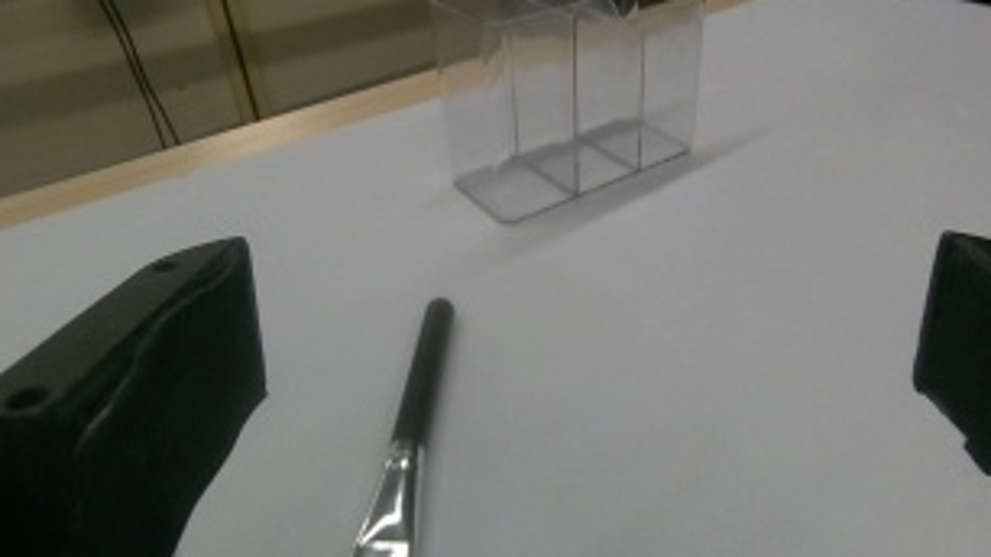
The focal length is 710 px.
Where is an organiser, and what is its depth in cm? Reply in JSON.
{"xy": [568, 40], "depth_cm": 31.0}
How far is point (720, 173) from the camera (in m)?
0.373
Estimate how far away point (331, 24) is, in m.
1.521
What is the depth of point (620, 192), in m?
0.362
